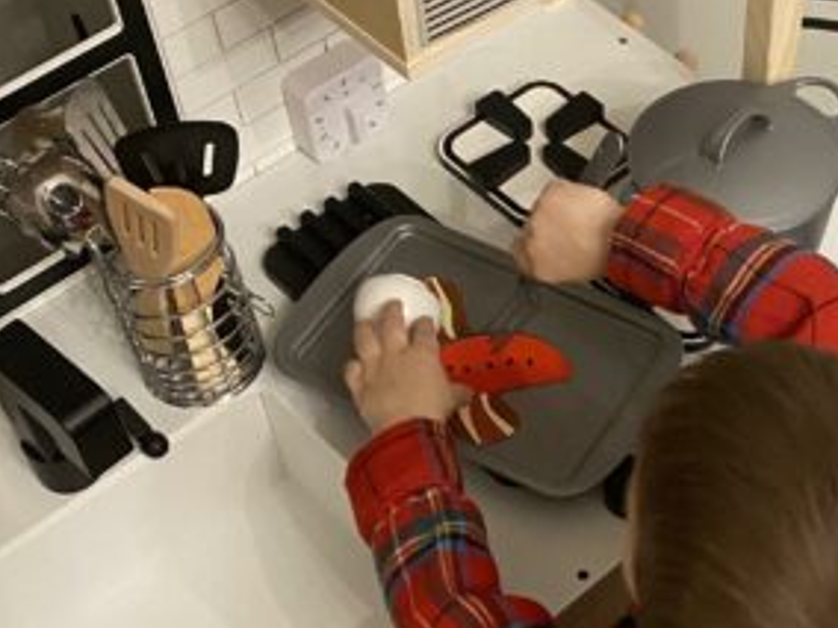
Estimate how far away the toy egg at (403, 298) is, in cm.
109.2
